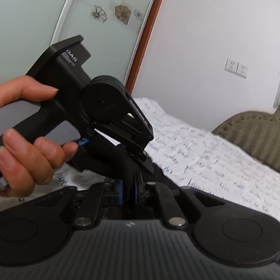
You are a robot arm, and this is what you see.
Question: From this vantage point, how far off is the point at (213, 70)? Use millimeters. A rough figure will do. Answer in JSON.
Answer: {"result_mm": 1006}

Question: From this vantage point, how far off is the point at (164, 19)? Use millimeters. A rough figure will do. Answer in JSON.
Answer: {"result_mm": 1077}

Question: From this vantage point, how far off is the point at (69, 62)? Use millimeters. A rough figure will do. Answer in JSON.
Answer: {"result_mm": 136}

